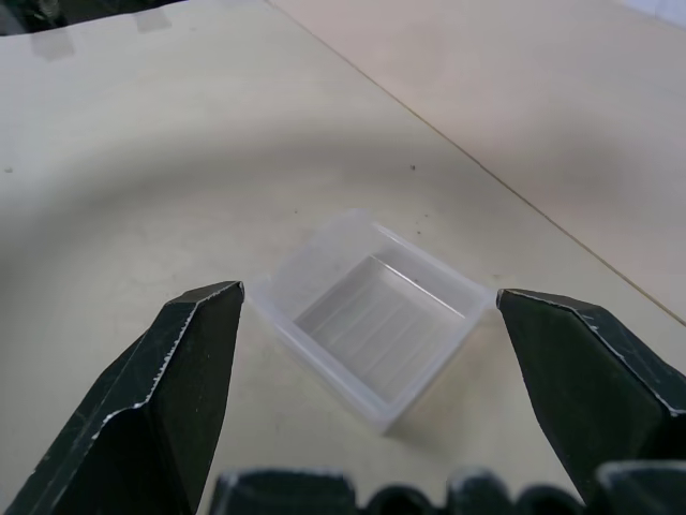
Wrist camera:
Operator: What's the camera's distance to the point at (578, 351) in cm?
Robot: about 7.2 centimeters
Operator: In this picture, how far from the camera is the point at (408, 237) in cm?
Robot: about 30.3 centimeters
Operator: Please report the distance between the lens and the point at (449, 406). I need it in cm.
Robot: about 22.2 centimeters
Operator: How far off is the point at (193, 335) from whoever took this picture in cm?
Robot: about 7.2 centimeters
